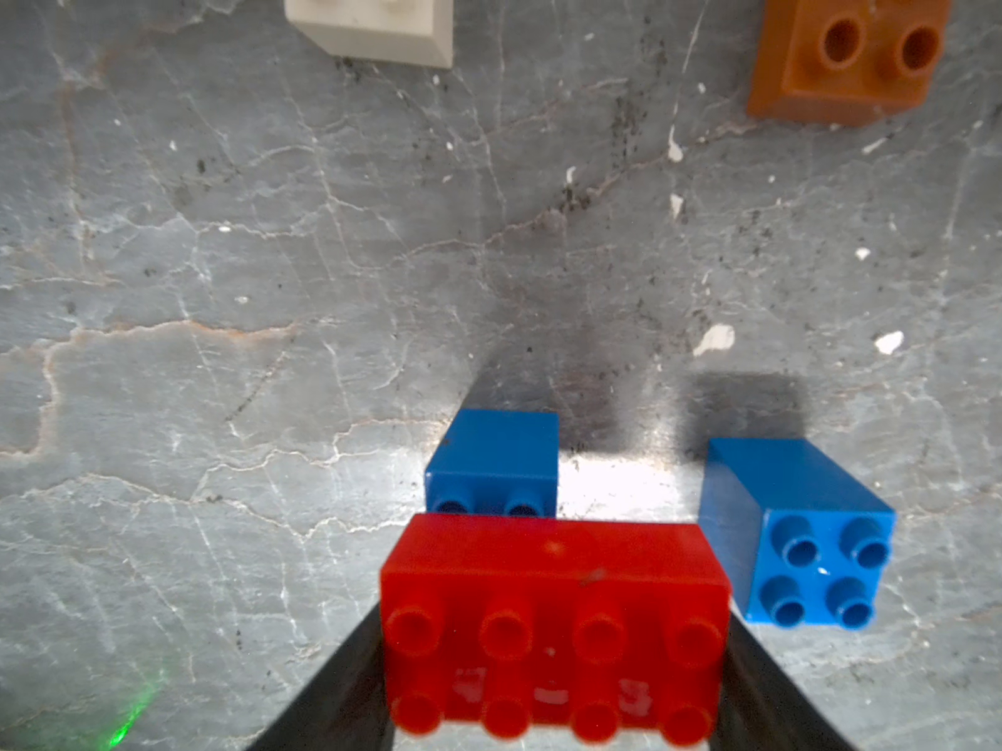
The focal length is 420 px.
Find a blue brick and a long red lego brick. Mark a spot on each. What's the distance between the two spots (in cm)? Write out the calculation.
Blue brick: at (493, 459), depth ≈ 10.4 cm
Long red lego brick: at (554, 585), depth ≈ 7.7 cm
Offset across the image ≈ 2.2 cm
Depth offset = 10.4 - 7.7 = 2.7 cm
Distance = √(offset across the image² + depth offset²) = √(2.2² + 2.7²) = 3.5 cm
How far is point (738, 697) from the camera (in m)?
0.08
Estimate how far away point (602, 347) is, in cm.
12.8
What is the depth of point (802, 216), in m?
0.12
